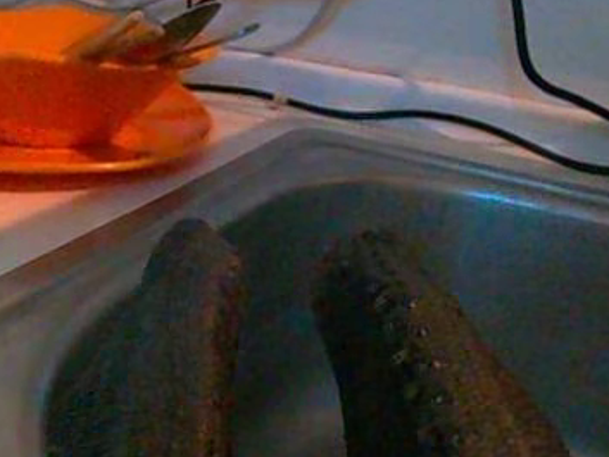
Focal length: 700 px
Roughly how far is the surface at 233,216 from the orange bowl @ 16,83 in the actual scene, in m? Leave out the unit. 0.123
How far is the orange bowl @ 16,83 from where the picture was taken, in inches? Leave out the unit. 12.5
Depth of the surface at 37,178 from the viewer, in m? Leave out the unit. 0.339
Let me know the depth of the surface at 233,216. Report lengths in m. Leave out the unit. 0.341
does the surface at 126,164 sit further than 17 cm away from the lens yes
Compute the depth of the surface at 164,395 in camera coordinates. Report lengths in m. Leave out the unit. 0.065
